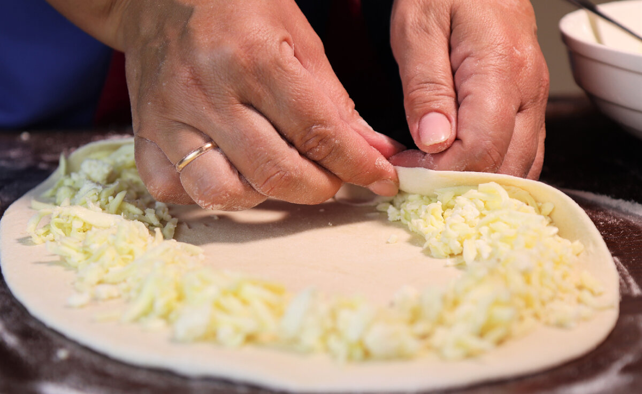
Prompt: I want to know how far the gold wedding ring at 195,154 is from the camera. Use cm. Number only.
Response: 34.6

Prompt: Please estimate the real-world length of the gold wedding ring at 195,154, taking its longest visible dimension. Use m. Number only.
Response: 0.019

